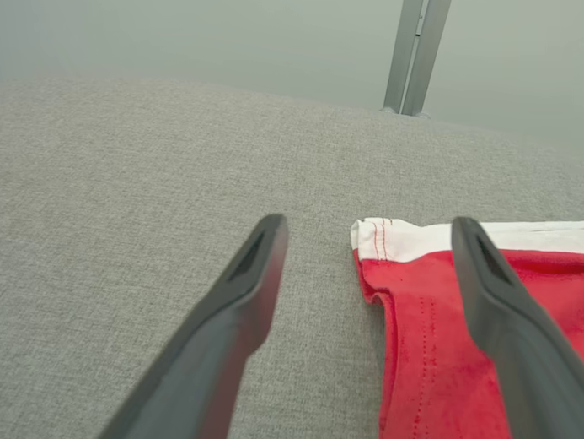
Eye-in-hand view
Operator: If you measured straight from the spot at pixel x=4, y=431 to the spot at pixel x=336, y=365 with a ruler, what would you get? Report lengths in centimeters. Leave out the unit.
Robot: 13.7
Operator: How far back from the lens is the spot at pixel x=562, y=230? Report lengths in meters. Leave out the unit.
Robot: 0.236
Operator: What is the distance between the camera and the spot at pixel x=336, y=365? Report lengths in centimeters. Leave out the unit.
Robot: 19.6
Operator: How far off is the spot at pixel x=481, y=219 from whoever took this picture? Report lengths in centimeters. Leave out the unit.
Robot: 27.8
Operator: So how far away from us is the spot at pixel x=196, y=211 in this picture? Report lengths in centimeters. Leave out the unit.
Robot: 27.4
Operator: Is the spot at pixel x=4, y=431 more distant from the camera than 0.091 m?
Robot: Yep.
